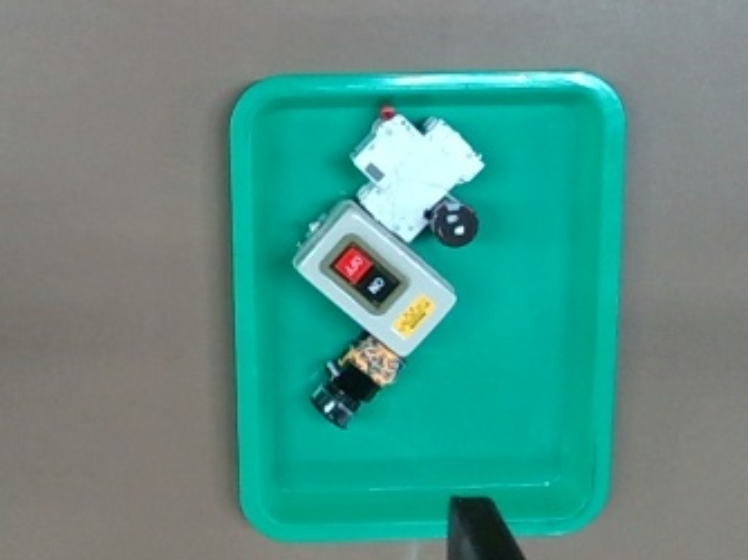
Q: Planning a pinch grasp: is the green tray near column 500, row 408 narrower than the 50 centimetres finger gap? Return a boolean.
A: True
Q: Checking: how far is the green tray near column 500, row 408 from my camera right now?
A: 0.630 metres.
